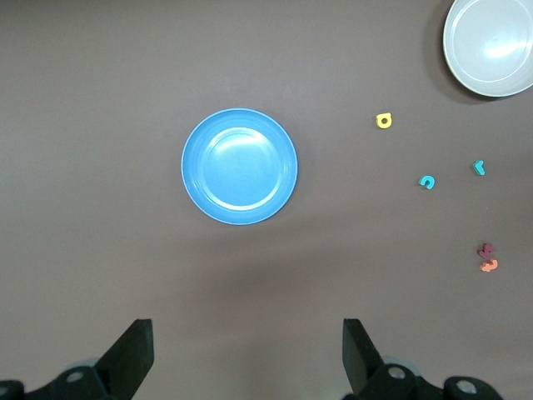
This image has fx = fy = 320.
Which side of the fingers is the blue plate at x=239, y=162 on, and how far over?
Close to 4.2 cm to the left.
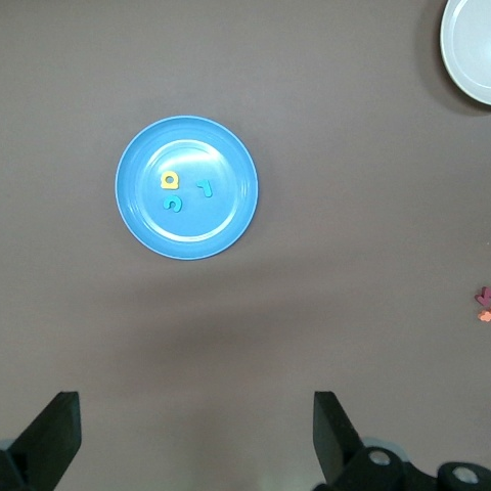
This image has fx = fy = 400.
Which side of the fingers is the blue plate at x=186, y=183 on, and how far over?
Close to 4.2 cm to the left.
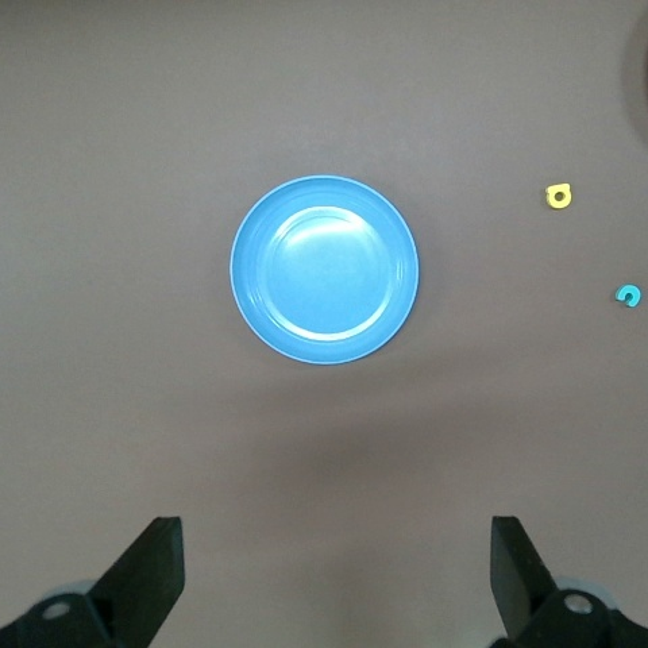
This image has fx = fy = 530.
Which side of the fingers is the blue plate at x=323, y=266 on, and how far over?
Close to 4.2 cm to the left.
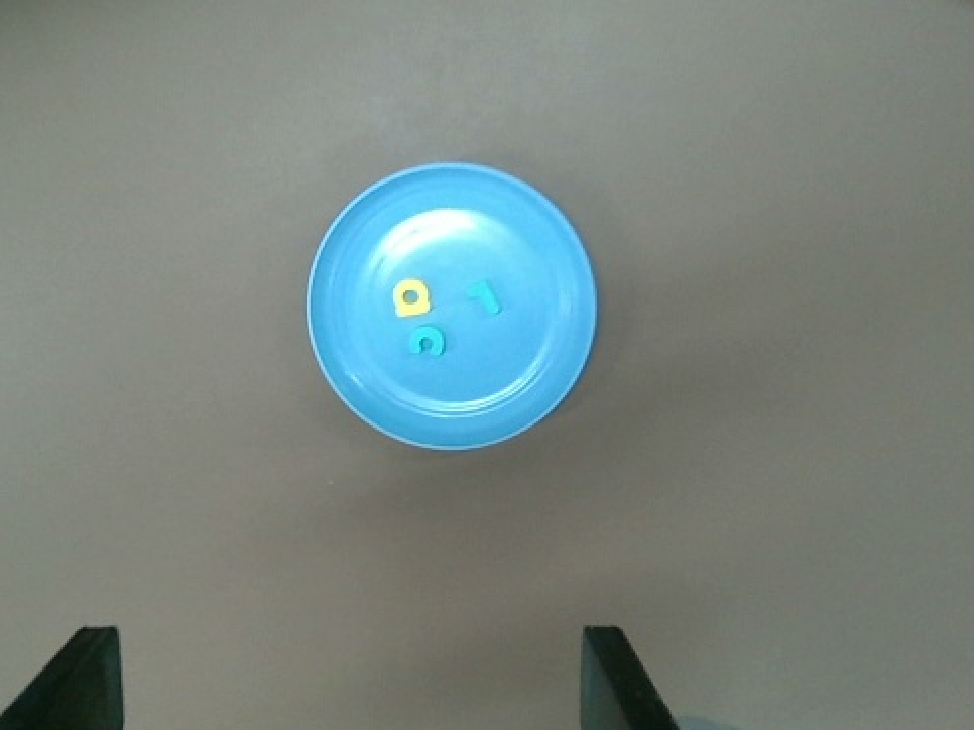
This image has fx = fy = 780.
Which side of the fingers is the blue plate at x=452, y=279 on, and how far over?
Close to 4.4 cm to the right.
